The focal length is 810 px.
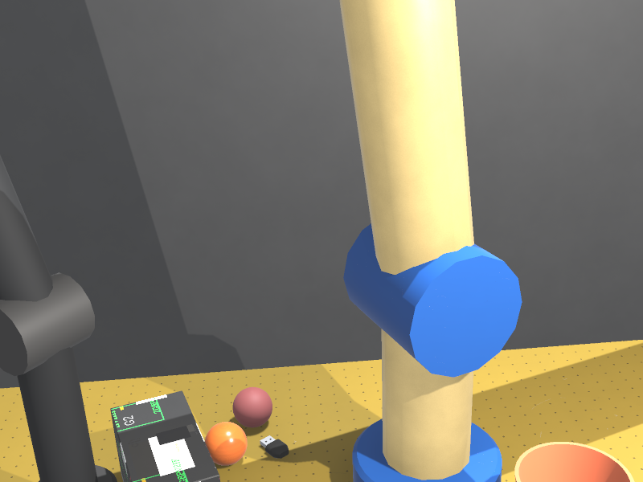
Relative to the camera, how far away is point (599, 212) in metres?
1.058

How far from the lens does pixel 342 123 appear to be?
98.2 cm

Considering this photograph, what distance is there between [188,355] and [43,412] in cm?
47.1

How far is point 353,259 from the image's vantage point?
2.157ft

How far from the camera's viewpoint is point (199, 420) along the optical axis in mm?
822

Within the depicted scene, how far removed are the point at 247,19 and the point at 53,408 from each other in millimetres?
504

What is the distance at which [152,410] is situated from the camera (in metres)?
0.711

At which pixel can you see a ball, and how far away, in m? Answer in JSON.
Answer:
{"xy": [252, 407], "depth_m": 0.786}

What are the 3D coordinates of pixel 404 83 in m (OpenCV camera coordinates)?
(0.055, -0.104, 0.533)

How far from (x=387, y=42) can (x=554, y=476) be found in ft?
1.210

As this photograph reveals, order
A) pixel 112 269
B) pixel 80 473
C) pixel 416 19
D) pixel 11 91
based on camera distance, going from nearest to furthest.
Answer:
1. pixel 416 19
2. pixel 80 473
3. pixel 11 91
4. pixel 112 269

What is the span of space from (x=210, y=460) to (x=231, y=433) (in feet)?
0.312

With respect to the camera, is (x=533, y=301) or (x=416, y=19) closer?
(x=416, y=19)

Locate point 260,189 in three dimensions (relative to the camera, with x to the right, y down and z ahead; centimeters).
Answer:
(-7.7, -6.4, 100.8)

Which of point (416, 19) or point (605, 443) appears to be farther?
point (605, 443)

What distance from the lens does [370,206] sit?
61.0cm

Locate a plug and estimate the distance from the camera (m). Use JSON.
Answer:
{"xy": [275, 447], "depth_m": 0.764}

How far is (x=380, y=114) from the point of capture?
0.549 m

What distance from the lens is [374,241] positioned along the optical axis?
2.044ft
